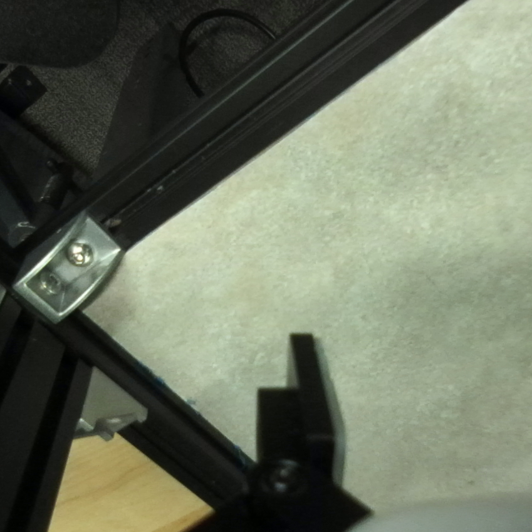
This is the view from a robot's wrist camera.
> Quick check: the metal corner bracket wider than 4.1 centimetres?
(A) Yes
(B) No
B
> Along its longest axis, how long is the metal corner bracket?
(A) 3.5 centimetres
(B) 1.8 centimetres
A
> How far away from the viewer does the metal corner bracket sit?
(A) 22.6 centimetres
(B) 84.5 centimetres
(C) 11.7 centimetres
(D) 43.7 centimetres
A
